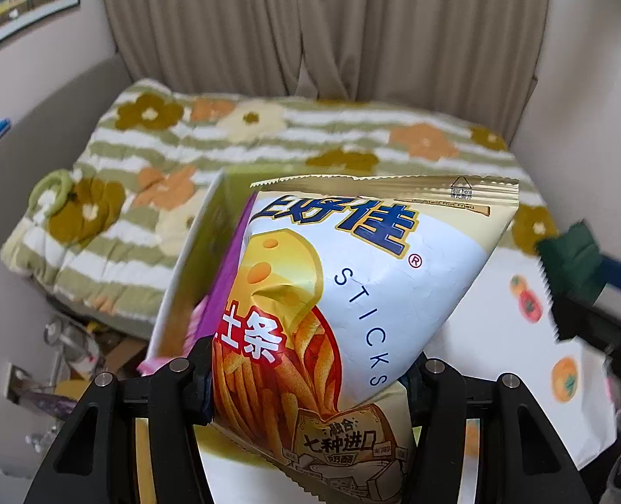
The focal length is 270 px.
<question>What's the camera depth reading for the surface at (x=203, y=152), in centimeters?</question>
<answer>87.5 cm</answer>
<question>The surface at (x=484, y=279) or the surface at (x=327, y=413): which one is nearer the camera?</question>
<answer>the surface at (x=327, y=413)</answer>
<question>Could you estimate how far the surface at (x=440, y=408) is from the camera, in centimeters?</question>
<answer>5.7 cm</answer>
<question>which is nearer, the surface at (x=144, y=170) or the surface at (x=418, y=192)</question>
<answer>the surface at (x=418, y=192)</answer>
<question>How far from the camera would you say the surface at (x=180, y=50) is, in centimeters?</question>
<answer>98.1 cm</answer>
